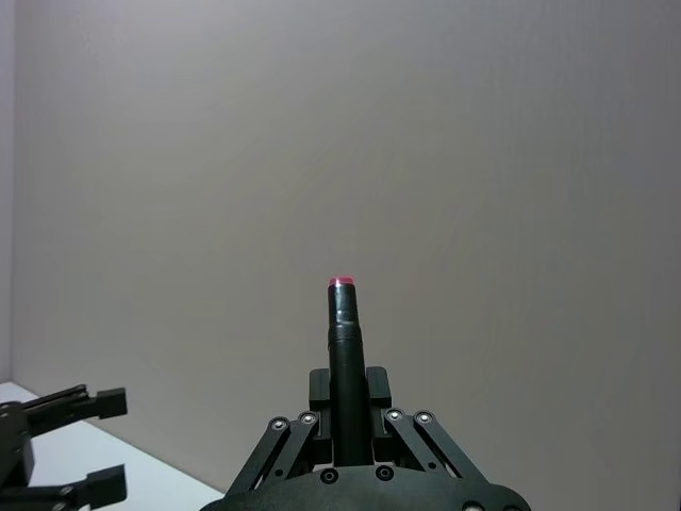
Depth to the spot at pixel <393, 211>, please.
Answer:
14.4 in
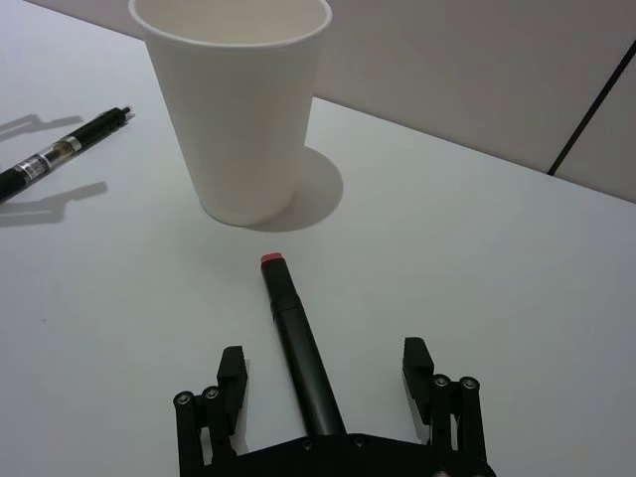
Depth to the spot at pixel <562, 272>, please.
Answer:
9.6 in
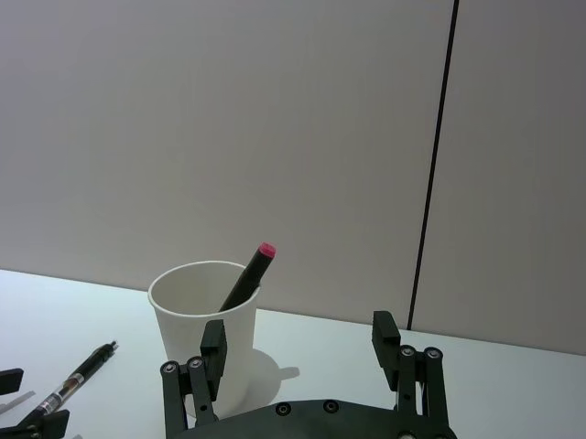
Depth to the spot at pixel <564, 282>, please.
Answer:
14.6 in
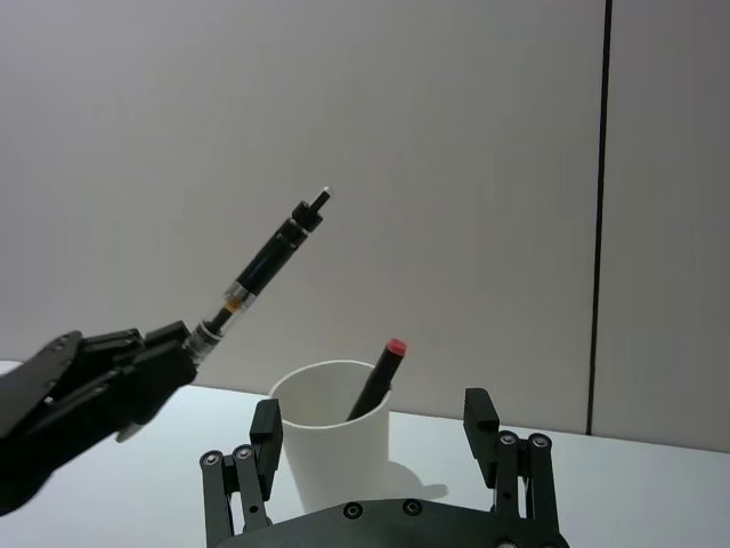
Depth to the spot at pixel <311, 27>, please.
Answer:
15.1 in
